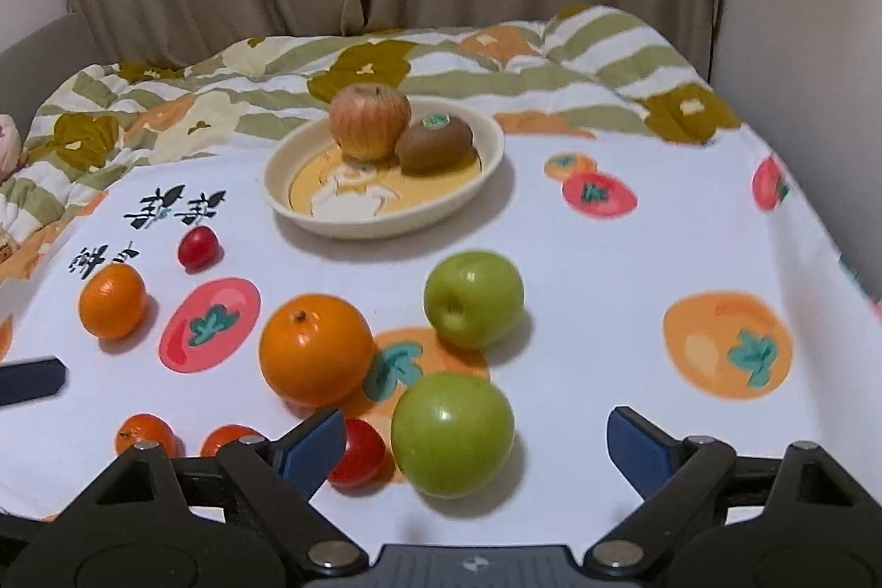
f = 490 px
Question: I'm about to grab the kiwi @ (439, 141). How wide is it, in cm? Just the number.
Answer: 6.3

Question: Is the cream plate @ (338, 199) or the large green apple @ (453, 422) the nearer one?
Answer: large green apple

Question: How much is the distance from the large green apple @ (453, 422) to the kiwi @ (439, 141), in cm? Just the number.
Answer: 24.4

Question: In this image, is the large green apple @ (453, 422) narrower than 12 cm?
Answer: yes

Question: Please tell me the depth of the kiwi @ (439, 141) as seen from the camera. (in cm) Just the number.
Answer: 36.4

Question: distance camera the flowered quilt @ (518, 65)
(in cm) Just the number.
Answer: 89.0

